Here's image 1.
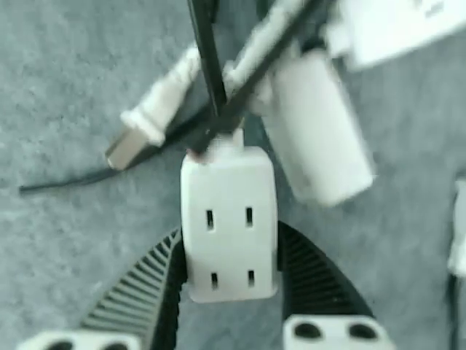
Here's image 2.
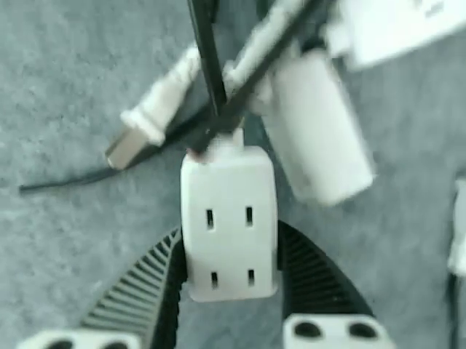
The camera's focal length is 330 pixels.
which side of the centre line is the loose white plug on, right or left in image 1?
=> Left.
